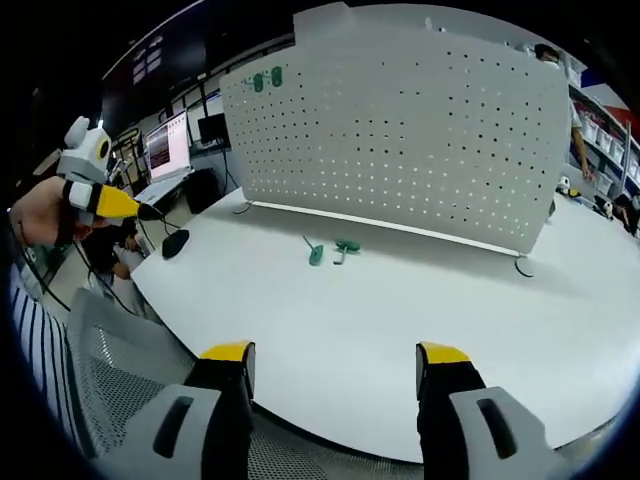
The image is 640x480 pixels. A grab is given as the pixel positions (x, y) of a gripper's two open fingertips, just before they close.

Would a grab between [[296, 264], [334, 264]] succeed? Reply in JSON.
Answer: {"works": false, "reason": "slips"}

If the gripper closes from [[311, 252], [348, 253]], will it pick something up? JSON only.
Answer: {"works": false, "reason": "blocked"}

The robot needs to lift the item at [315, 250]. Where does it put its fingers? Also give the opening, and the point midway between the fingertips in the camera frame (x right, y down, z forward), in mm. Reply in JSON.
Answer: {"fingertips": [[304, 256], [328, 255]], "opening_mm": 42, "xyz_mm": [-28, 17, 363]}

